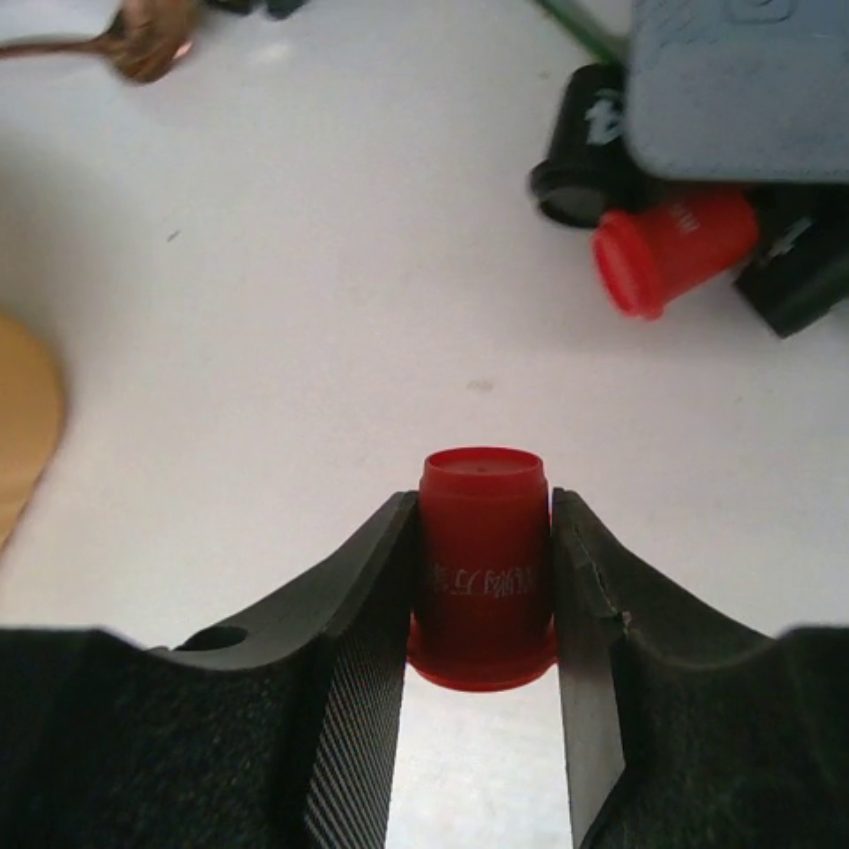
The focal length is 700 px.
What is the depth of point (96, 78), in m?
0.270
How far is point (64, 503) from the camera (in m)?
0.283
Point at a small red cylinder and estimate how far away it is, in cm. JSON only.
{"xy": [667, 248], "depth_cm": 20.0}
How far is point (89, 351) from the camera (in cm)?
27.7
